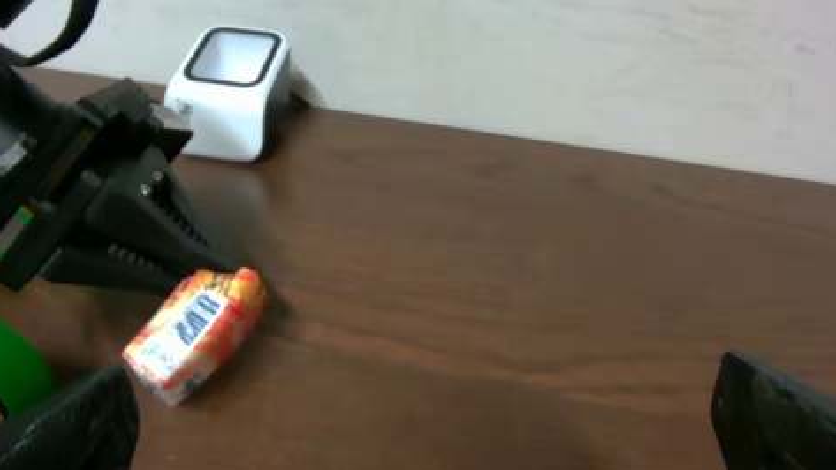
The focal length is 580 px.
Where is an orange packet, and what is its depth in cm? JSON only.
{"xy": [200, 325], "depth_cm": 25.8}
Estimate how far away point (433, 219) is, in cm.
45.4
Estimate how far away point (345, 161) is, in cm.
52.7
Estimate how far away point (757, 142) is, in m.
0.581
